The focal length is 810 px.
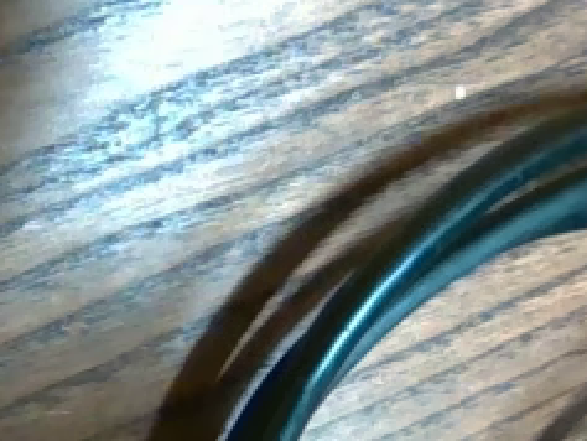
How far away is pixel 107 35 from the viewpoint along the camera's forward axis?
73 millimetres

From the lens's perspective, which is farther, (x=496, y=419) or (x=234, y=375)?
(x=496, y=419)

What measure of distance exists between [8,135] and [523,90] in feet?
0.188

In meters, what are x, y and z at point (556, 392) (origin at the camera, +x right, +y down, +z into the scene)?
(0.036, 0.024, 0.113)

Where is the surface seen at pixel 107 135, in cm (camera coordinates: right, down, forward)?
(-1.8, -0.8, 7.6)

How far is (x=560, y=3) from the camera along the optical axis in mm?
94

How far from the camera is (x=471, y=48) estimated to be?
90 millimetres

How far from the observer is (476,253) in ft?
0.307

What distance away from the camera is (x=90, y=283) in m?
0.079

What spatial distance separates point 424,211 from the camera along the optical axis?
9.0 cm

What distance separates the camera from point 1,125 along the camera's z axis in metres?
0.071

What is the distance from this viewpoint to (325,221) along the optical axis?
8.9 cm

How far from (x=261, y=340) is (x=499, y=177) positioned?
0.105 ft

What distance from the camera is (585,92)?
99 mm

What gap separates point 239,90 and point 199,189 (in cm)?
1.1

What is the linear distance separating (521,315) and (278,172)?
0.041 meters

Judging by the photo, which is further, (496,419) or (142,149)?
(496,419)

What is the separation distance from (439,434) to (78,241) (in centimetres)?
5.6

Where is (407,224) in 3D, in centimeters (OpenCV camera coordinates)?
(1.2, 0.1, 9.0)

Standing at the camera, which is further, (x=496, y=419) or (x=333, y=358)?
(x=496, y=419)

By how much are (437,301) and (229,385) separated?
0.028 m
